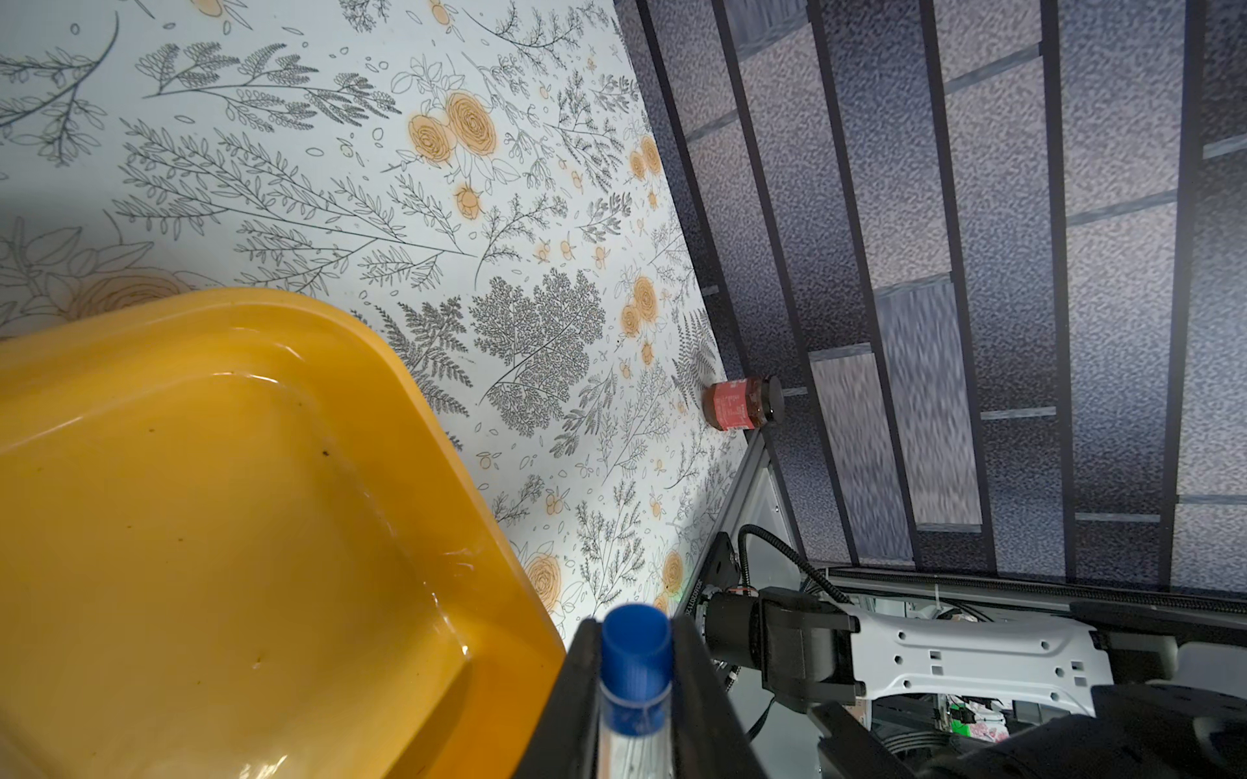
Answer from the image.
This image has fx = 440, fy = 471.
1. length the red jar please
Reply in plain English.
That's around 3.7 inches.
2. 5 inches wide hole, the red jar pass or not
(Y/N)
Y
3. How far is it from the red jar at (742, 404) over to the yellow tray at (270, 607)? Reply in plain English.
~16.9 inches
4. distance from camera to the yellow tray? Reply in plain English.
Looks like 7.2 inches.
